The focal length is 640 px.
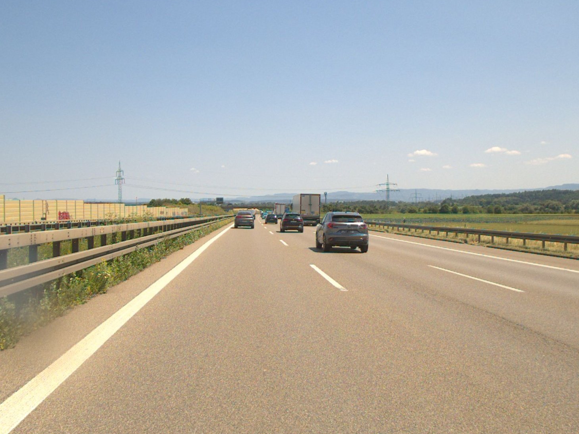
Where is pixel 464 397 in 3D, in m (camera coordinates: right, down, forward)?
(1.51, 1.49, 5.65)

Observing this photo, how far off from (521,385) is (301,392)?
2.03 meters

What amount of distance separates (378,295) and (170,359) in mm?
6274

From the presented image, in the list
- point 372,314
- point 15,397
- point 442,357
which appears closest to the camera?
point 15,397

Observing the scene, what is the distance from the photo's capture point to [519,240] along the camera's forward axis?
32773mm

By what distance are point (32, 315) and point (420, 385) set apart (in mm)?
5372

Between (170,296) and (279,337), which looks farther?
(170,296)

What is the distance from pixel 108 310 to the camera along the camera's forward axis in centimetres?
975

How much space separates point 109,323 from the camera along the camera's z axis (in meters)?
8.61

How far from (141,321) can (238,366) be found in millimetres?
2827

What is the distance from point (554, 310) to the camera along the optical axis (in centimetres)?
1060

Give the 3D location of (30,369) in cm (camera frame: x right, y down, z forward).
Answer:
(-253, 142, 618)

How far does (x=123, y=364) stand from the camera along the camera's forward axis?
6.48 meters

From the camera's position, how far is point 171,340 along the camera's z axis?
754 cm

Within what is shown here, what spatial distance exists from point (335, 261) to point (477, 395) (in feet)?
49.0

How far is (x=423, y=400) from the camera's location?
5455 millimetres

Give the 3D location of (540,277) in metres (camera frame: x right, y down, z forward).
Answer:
(6.23, 1.43, 16.29)

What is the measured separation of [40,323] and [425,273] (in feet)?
36.2

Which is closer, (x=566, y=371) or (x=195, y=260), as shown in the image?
(x=566, y=371)

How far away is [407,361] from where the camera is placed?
6873mm

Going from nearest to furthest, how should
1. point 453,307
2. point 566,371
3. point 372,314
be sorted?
point 566,371, point 372,314, point 453,307

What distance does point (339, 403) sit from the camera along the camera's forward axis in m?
5.22

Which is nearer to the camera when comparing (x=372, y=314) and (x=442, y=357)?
(x=442, y=357)
